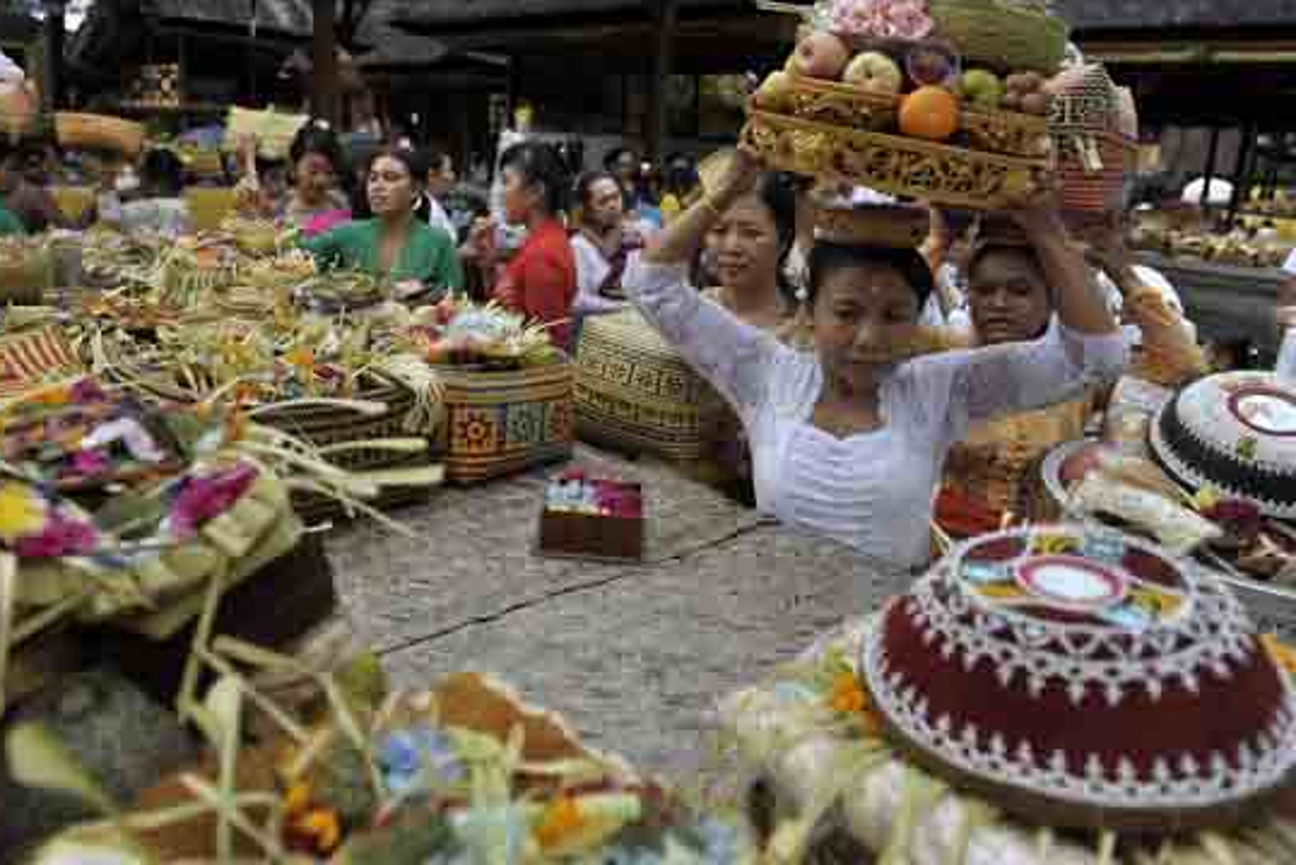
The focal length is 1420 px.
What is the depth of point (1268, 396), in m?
1.937
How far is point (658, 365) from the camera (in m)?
2.563
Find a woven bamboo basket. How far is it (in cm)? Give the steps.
Pixel: (892, 162)
Endpoints: (745, 133), (1034, 189)
Apparent size = √((1034 - 745)² + (189 - 133)²) = 294 px
Real size ≈ 37.1 cm
Depth = focal length × real size / apparent size = 1420 × 37.1 / 294 = 179.2 cm
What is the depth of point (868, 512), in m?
2.180
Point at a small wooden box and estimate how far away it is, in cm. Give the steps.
Pixel: (596, 531)
Endpoints: (538, 540), (641, 524)
Apparent size = √((641 - 538)² + (540 - 524)²) = 104 px
Real size ≈ 14.4 cm
Depth = focal length × real size / apparent size = 1420 × 14.4 / 104 = 196.6 cm
